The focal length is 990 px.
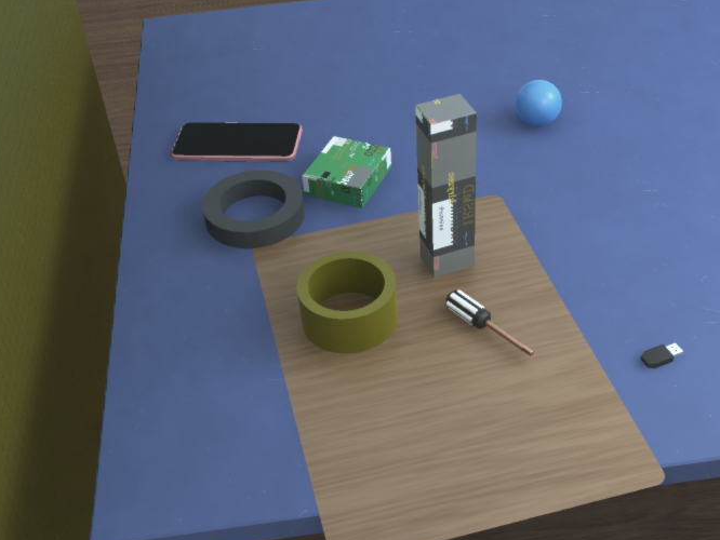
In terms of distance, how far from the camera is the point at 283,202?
45.43 inches

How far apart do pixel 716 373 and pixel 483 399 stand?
218mm

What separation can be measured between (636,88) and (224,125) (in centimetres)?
53.8

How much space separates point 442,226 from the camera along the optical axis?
100.0 centimetres

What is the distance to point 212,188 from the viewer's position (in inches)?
45.11

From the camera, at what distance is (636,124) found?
122.8cm

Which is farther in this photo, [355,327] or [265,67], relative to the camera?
[265,67]

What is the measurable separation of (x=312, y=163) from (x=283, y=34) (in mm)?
377

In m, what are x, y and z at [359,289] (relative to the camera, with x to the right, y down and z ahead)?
(-0.001, 0.021, 1.030)

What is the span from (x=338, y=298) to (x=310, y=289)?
0.153 ft

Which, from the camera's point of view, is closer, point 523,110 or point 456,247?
point 456,247

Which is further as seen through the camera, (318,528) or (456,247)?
(456,247)

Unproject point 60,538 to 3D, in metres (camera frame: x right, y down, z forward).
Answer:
(-0.324, 0.290, 1.080)

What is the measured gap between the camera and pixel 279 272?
1066mm

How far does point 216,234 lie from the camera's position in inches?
43.50

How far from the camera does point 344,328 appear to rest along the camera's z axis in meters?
0.948

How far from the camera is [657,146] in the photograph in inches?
46.93
